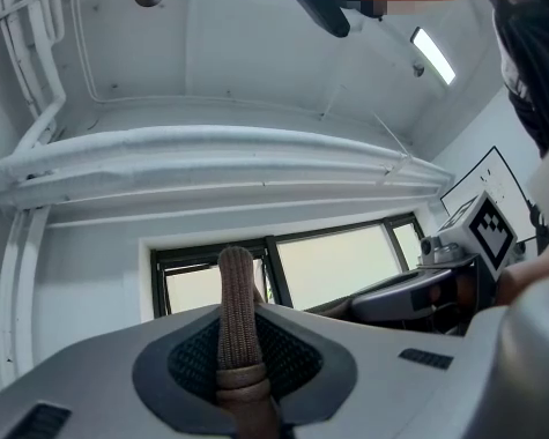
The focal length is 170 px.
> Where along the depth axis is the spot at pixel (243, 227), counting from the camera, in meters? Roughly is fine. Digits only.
1.14
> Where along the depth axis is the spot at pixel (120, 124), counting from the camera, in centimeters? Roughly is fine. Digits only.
100
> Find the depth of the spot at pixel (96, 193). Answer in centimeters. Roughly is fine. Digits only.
61
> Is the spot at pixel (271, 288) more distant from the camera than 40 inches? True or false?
True.
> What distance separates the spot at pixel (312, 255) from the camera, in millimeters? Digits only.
1649
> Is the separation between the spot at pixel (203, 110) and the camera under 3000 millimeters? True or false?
True.
